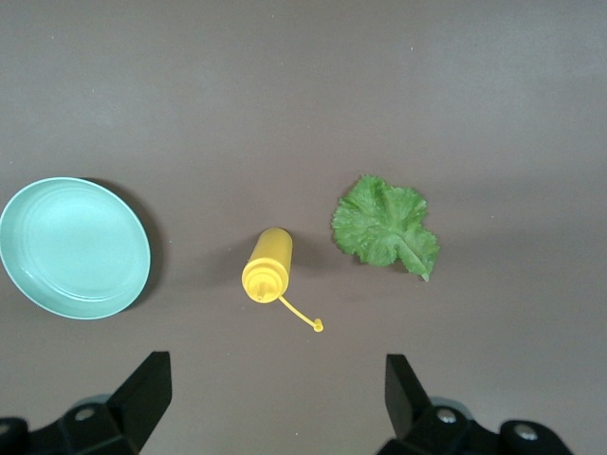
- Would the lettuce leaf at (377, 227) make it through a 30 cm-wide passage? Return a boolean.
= true
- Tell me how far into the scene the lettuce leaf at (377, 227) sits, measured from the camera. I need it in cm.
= 49.2
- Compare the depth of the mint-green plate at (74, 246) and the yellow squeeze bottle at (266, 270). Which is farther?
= mint-green plate
